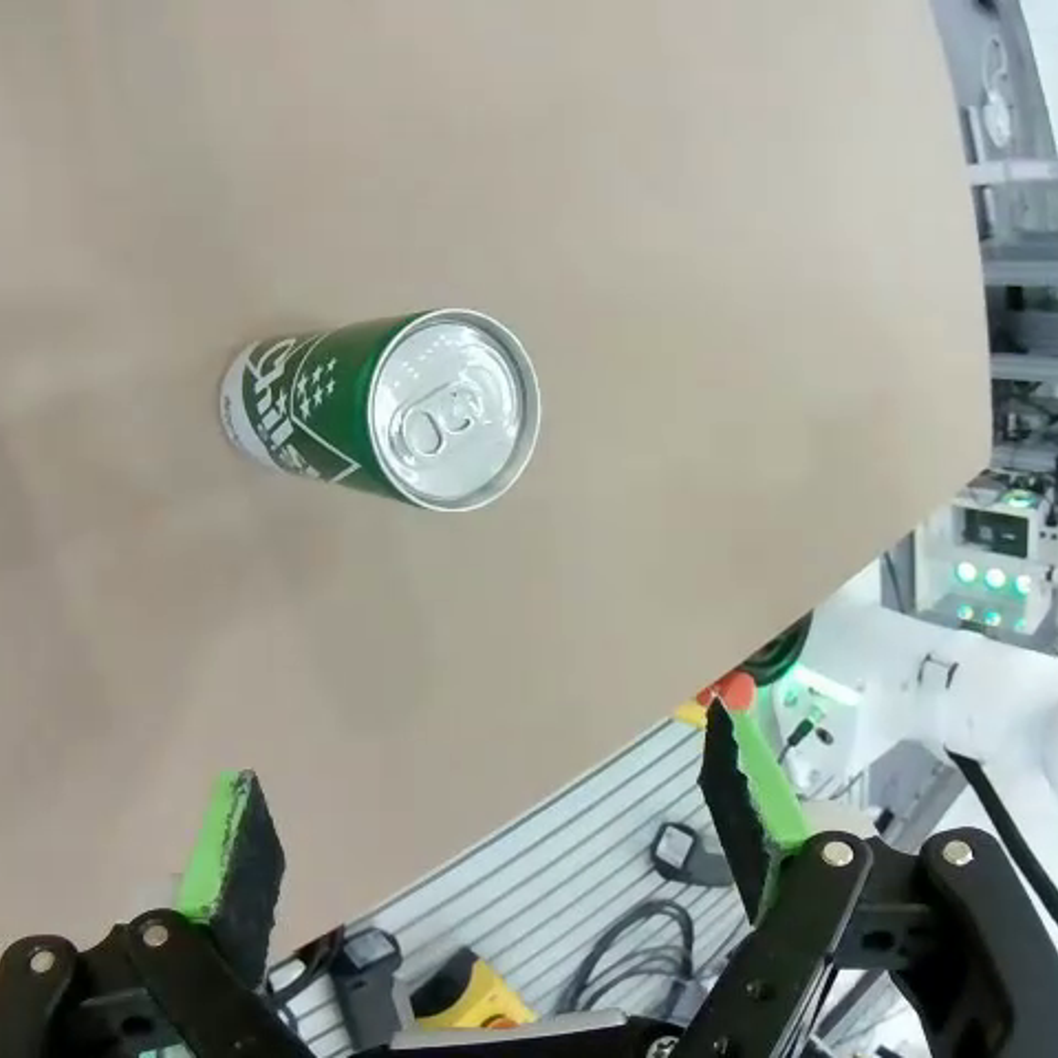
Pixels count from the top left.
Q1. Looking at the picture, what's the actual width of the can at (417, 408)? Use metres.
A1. Approximately 0.045m

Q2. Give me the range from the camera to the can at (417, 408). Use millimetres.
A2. Approximately 198mm

